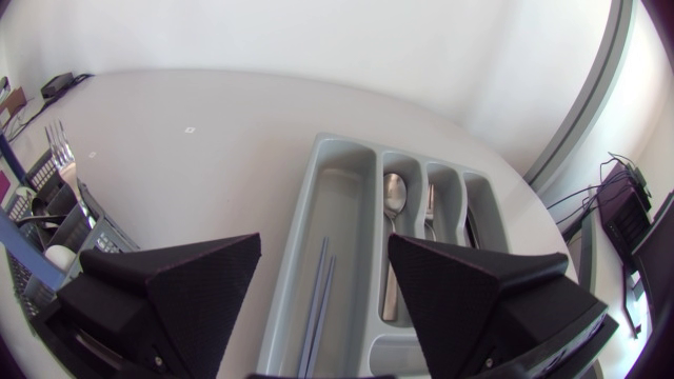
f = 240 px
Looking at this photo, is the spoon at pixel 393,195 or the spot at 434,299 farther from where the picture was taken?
spoon at pixel 393,195

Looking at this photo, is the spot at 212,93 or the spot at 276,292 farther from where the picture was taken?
spot at 212,93

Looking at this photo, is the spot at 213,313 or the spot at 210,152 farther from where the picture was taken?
spot at 210,152

